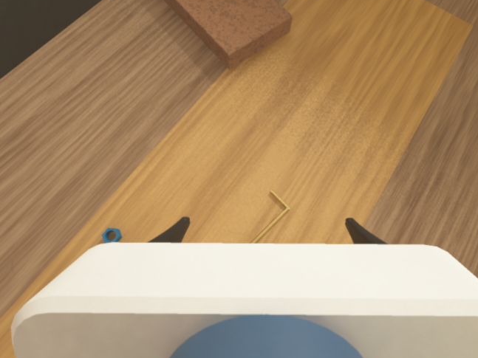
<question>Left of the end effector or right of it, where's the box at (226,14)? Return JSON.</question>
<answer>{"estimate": "left"}</answer>
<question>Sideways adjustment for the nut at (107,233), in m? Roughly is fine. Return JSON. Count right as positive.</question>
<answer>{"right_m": -0.14}</answer>
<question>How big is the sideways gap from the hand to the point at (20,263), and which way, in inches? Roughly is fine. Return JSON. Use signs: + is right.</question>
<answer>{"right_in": -8}</answer>
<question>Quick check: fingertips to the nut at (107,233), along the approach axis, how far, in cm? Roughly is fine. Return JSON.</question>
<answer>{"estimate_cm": 8}</answer>
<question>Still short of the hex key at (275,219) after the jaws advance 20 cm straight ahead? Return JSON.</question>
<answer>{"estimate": false}</answer>
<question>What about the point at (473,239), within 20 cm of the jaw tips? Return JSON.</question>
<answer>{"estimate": false}</answer>
